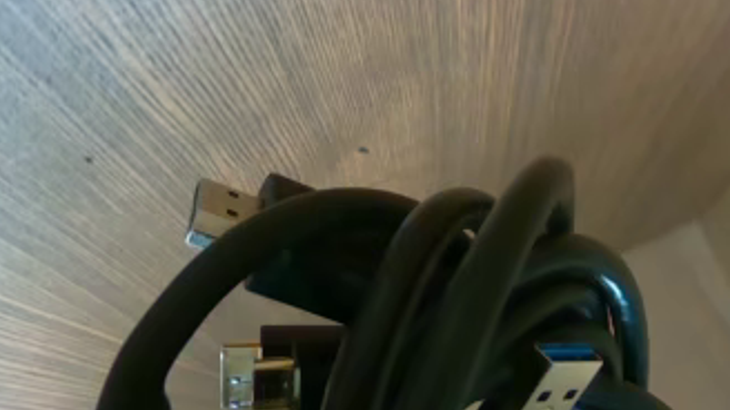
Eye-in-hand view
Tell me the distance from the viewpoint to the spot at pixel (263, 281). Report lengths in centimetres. 10.0 centimetres
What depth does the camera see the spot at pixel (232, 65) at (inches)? 10.3 inches
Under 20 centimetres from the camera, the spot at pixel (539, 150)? Nope
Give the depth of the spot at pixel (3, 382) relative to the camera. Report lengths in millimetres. 428 millimetres
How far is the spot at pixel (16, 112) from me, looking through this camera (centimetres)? 23.5 centimetres
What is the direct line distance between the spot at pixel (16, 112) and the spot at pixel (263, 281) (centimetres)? 17.3 centimetres
